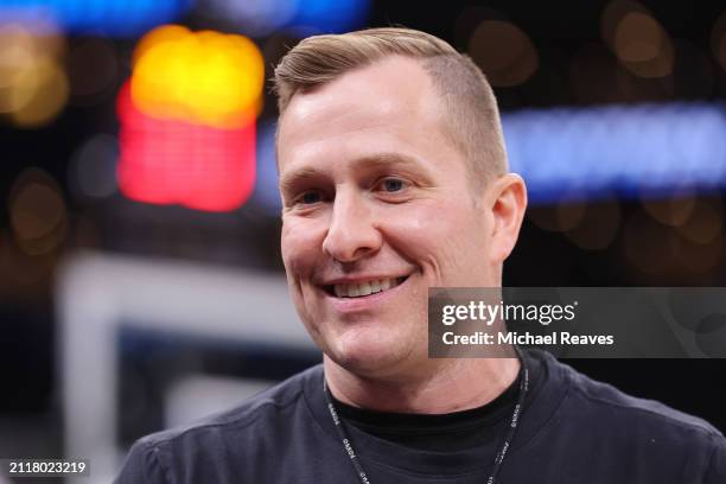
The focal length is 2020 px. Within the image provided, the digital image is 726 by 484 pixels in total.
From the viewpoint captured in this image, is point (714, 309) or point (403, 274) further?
point (714, 309)

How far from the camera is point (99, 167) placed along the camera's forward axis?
7.96 metres

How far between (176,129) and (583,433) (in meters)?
5.38

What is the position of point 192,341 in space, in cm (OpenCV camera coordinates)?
(-59, 35, 705)

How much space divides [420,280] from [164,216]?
517cm

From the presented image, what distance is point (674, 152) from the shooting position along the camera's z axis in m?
7.18

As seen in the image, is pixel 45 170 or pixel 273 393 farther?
pixel 45 170

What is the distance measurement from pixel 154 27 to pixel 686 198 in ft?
7.78

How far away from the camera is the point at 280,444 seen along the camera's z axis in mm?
3027

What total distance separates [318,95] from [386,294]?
0.33 metres

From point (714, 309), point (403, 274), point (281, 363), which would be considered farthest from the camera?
point (281, 363)

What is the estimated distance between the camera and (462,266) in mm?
2951

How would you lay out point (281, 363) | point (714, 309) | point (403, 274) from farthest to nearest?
point (281, 363), point (714, 309), point (403, 274)

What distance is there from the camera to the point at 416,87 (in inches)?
117

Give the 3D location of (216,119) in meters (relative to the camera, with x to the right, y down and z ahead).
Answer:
(-0.60, -0.50, 8.22)

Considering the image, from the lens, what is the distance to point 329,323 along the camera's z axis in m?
2.83

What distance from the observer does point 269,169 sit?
8.10 meters

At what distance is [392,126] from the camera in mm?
2857

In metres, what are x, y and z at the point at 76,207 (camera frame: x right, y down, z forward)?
(-1.11, -0.14, 7.82)

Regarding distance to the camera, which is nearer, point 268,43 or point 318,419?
point 318,419

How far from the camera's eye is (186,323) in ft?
23.2

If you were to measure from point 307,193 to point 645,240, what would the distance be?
4.29 meters

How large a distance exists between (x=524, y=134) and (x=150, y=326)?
5.07ft
